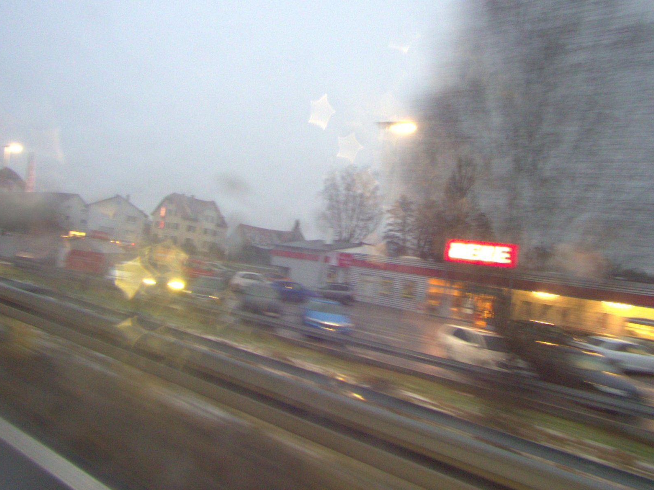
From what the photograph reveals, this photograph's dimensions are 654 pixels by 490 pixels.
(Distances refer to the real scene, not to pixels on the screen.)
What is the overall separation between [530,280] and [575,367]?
1147 millimetres

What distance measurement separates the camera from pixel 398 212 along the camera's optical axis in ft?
19.0

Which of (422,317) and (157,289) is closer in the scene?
(157,289)

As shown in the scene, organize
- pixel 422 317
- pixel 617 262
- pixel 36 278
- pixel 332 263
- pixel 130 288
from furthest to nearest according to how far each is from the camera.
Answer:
pixel 332 263 > pixel 422 317 > pixel 36 278 > pixel 130 288 > pixel 617 262

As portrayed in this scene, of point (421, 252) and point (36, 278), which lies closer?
point (421, 252)

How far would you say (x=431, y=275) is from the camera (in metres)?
5.38

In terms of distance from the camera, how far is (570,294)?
193 inches

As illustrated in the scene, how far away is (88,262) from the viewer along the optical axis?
2406cm

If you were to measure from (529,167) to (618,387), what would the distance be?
9.94 m

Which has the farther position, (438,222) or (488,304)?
(438,222)

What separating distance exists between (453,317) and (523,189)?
1800 mm

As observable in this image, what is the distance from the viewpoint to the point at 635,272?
16.3 ft

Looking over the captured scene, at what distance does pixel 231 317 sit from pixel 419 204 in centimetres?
1319

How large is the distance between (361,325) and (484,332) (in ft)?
30.6

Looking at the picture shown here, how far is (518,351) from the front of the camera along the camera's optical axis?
16.5ft

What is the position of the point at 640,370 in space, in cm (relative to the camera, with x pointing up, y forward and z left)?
(-549, 1810, -1431)

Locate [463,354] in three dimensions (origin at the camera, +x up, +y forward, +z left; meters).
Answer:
(-3.75, 14.18, -4.86)

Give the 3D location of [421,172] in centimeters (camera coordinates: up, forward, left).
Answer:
(91, 529, -124)

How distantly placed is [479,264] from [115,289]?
22200mm

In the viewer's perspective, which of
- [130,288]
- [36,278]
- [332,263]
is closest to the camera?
[130,288]

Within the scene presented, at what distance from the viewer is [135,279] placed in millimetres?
22975

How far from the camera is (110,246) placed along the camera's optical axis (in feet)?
87.1

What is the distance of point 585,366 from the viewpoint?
4.78 metres
